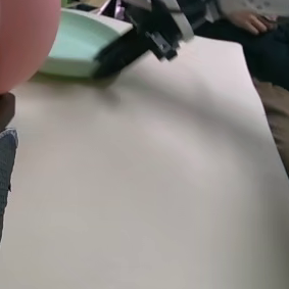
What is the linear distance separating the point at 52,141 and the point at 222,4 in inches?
9.24

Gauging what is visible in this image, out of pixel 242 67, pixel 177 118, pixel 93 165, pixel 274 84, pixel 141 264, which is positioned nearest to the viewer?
pixel 141 264

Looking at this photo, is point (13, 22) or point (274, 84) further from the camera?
point (274, 84)

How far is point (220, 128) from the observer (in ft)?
1.403

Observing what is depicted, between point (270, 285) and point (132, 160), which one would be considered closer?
point (270, 285)

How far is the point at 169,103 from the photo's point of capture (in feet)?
1.479

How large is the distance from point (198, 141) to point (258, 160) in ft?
0.192

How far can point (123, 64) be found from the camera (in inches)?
17.89

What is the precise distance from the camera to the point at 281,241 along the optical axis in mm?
303

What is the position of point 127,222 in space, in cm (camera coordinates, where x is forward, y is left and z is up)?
(28.5, 1.3, -5.4)

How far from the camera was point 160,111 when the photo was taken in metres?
0.431

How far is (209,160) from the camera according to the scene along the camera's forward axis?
373 mm

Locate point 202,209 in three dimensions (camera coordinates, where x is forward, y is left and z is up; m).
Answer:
(0.314, -0.043, -0.049)

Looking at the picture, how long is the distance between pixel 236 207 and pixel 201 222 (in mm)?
39

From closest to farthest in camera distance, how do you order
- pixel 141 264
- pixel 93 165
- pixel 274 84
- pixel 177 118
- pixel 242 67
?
pixel 141 264, pixel 93 165, pixel 177 118, pixel 242 67, pixel 274 84

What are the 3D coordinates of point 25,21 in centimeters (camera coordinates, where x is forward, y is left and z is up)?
(28.3, 8.7, 9.0)

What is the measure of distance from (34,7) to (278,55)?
82.4 cm

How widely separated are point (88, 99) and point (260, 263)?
23.7 centimetres

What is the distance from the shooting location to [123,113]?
414mm

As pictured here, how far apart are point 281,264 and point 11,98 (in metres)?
0.245

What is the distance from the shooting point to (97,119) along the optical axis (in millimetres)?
395

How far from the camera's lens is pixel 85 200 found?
295mm

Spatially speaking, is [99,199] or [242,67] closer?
[99,199]
